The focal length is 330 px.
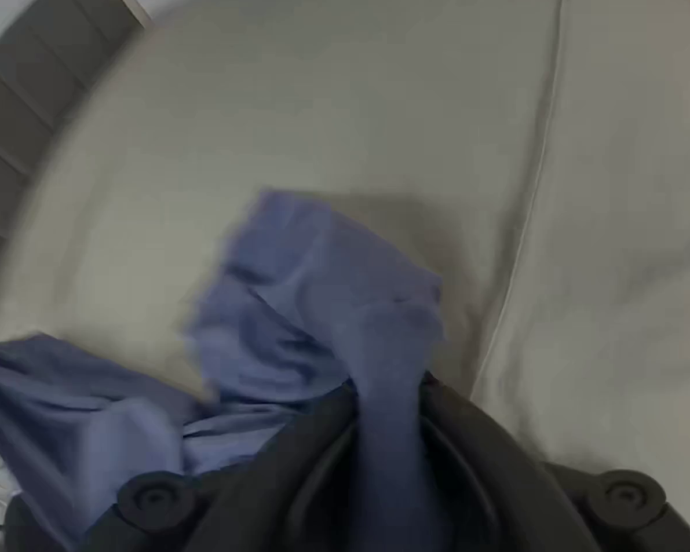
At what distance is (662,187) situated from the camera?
154 millimetres

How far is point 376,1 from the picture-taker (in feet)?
1.09

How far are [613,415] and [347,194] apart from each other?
23.4 centimetres

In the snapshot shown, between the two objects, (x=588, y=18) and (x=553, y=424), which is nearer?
(x=553, y=424)

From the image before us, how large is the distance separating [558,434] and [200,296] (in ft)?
0.88

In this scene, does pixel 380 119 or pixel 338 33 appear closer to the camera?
pixel 380 119

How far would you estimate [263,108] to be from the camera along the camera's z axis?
1.037 ft

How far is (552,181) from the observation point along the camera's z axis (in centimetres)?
18.8

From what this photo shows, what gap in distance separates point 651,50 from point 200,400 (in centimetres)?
53.2

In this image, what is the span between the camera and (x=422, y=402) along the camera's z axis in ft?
0.29

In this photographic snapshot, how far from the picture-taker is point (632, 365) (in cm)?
14.0

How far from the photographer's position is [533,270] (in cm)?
17.9

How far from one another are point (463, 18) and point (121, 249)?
469 millimetres

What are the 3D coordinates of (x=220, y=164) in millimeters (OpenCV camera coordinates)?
(-129, -108, 307)

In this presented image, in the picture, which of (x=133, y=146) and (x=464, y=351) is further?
(x=133, y=146)

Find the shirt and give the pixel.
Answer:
(312,315)

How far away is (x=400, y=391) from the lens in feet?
0.30

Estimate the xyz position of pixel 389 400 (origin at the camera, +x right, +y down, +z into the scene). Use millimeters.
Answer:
(12, 36, 91)
